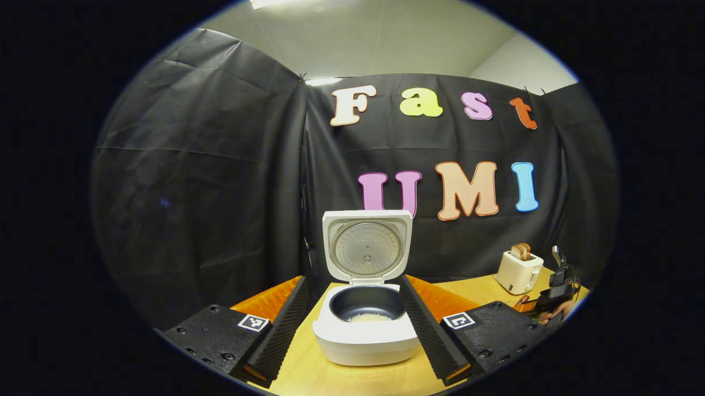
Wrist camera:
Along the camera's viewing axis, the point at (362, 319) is 39.1 centimeters out.
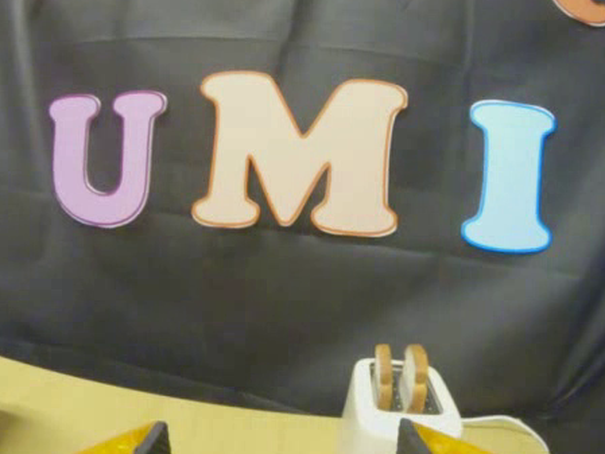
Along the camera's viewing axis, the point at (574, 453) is 69.3 centimeters out.
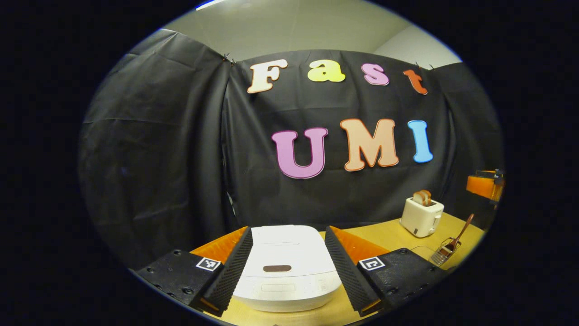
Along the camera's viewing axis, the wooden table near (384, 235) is 44.3 centimeters out.
